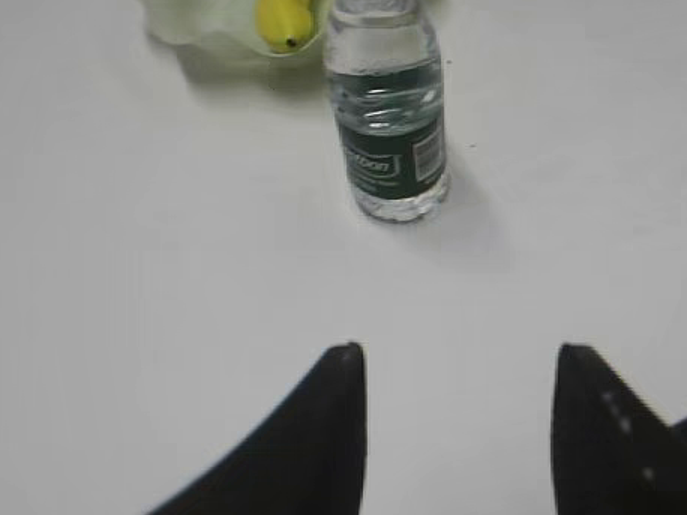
How far off is the bottle @ (383, 57) from the fingertips in each gripper direction, in cm?
From the current fingertip position, the bottle @ (383, 57) is reached by moving 3.0cm left, 1.6cm up and 23.2cm forward.
Vertically, in the tool's frame, how far is it from the tool tip's line to the banana, in cm?
In the wrist camera image, the vertical offset of the banana from the gripper's pointing line is 2.0cm up.
how far do the fingers have to go forward to get to the banana
Report lengths in cm.
Measured along the approach axis, the fingertips are short of the banana by 36.7cm.
